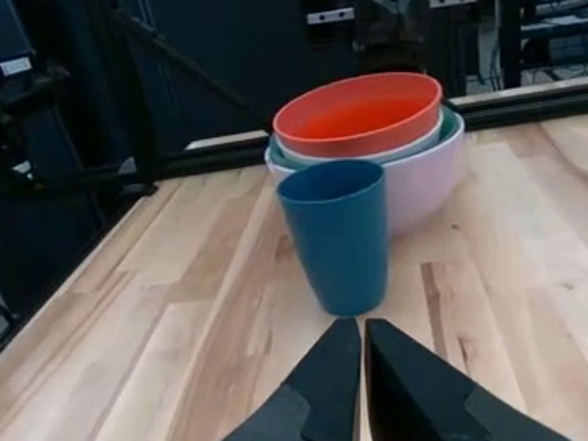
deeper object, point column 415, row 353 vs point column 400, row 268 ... point column 400, row 268
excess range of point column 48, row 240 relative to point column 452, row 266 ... 161.7 cm
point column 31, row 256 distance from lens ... 215.5 cm
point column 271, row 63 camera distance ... 153.7 cm
